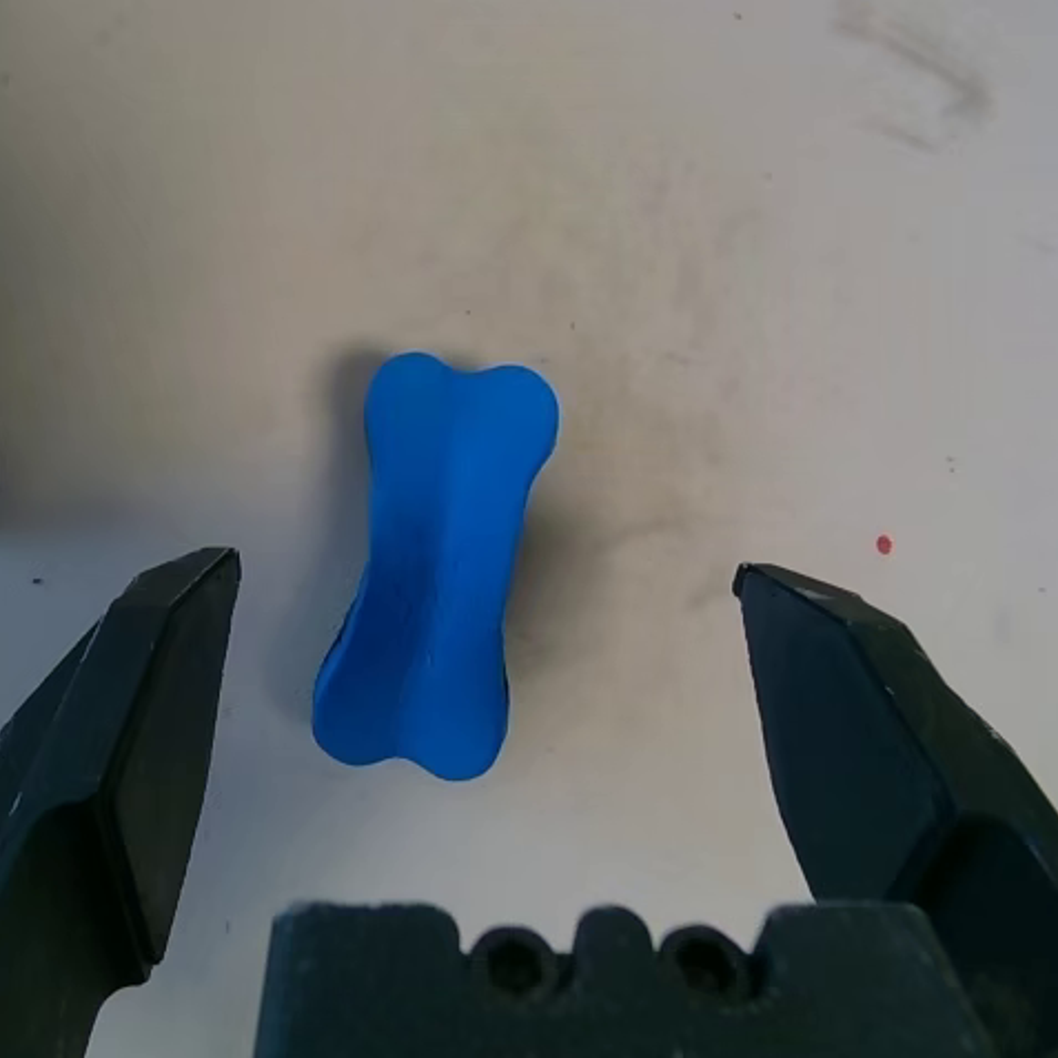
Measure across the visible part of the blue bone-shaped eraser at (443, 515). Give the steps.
Real size ≈ 6.7 cm
Edge pixels: (401, 758), (469, 371)
Apparent size = √((469 - 401)² + (758 - 371)²) = 393 px
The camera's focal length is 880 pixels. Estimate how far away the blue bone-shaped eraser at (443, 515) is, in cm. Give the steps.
Distance = focal length · real size / apparent size = 880 · 6.7 / 393 = 15.0 cm
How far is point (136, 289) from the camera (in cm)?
16.2
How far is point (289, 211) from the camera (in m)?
0.163
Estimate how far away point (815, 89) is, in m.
0.166
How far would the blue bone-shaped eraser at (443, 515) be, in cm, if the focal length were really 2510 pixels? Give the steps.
Distance = focal length · real size / apparent size = 2510 · 6.7 / 393 = 42.8 cm
